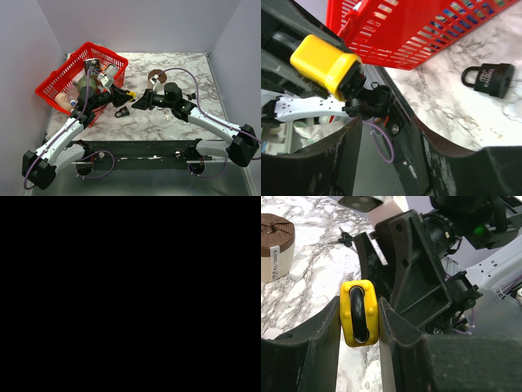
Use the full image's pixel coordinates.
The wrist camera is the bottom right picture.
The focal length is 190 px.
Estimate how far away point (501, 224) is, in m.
0.24
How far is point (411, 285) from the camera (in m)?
0.18
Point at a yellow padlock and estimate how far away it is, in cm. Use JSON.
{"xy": [359, 313], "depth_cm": 11.5}
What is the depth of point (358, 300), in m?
0.12
